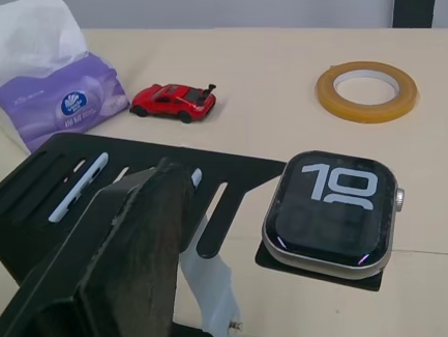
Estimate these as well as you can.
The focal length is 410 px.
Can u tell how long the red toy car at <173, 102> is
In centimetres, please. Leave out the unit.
9.8
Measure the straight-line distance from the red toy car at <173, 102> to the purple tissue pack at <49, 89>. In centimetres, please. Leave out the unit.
12.5
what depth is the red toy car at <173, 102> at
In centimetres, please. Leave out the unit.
45.6
